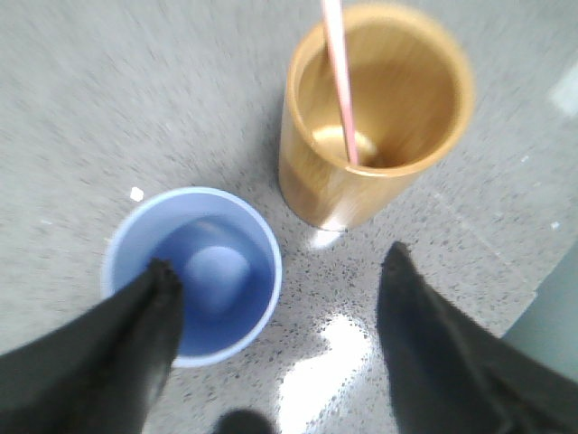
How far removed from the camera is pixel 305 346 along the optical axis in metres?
0.29

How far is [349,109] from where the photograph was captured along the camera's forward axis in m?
0.23

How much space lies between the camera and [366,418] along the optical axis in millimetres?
284

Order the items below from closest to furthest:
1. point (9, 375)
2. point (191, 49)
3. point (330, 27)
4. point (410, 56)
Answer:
1. point (9, 375)
2. point (330, 27)
3. point (410, 56)
4. point (191, 49)

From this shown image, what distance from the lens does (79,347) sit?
7.4cm

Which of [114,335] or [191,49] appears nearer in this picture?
[114,335]

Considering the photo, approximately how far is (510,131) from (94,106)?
1.008 feet

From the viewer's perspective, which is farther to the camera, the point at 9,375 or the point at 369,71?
the point at 369,71

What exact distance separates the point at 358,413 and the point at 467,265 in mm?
122

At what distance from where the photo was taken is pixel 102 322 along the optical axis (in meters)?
0.08

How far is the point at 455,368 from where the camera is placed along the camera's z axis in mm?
77

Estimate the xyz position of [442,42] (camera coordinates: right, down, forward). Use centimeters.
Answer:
(6.8, -6.9, 19.9)

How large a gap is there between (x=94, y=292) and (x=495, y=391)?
0.28 meters

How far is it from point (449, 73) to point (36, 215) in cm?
27.1

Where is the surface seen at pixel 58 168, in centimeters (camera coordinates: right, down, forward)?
(-16.1, -2.0, 31.0)

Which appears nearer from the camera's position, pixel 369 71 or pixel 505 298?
pixel 369 71

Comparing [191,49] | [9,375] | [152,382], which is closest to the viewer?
[9,375]

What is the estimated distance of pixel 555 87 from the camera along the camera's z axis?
346mm

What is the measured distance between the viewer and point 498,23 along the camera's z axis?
1.174ft

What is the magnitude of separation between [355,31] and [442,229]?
16.4cm

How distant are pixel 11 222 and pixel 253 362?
0.611 ft

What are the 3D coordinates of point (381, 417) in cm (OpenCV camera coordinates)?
(5.9, 14.0, 28.5)

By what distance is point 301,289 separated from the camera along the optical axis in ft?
0.98
